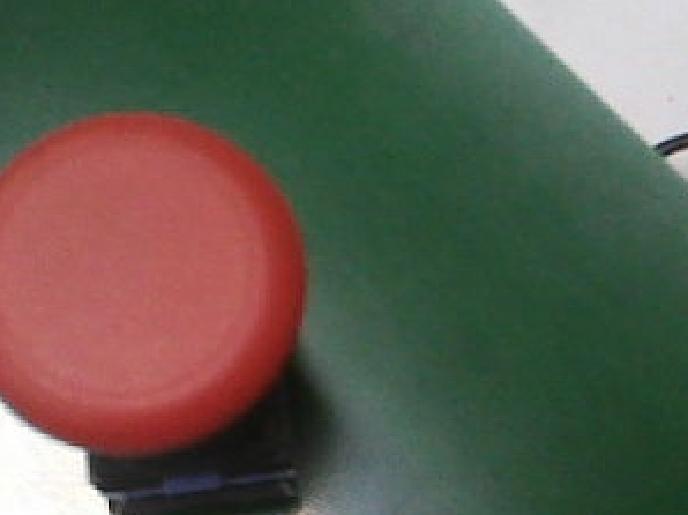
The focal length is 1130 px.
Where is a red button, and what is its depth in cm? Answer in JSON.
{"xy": [132, 257], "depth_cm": 12.1}
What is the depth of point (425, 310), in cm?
19.8
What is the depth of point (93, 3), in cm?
21.4
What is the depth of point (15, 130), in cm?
20.8
